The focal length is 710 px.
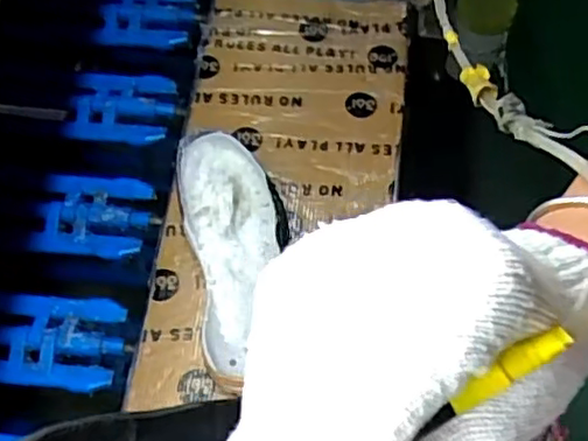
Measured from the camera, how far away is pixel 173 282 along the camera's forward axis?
2.309 ft

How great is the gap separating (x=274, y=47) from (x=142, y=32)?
0.588ft

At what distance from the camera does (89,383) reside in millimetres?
705

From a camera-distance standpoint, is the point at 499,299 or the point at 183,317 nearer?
the point at 499,299

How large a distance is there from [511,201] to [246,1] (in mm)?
534

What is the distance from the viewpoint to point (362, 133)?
2.551 feet

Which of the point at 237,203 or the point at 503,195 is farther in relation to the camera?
the point at 503,195

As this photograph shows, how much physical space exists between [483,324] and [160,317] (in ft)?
1.757

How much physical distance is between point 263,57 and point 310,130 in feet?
0.373

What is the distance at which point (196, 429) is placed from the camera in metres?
0.257

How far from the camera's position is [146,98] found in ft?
2.777

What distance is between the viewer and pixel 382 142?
2.532 feet

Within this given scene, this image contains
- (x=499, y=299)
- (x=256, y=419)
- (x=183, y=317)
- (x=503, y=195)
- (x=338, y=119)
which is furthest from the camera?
(x=503, y=195)

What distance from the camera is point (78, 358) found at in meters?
0.717

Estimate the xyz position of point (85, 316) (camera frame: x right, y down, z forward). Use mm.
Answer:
(-213, 99, 732)

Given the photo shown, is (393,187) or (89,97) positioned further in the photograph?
(89,97)

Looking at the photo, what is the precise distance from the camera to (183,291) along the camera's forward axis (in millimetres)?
700

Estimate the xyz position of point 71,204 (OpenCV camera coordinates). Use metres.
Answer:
(-0.244, -0.017, 0.785)

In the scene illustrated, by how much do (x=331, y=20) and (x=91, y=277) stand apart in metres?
0.458

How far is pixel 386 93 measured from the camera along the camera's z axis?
80.2 cm

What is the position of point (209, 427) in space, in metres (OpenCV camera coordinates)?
(-0.031, 0.076, 0.260)

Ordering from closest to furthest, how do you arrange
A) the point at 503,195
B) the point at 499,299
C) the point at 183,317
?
the point at 499,299, the point at 183,317, the point at 503,195

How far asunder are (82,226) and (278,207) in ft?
0.746
